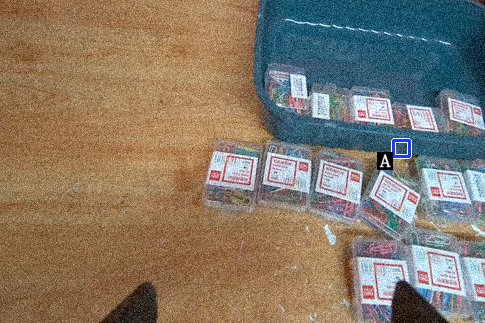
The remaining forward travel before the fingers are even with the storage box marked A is 19.4 cm.
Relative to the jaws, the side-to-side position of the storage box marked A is 14.0 cm right.
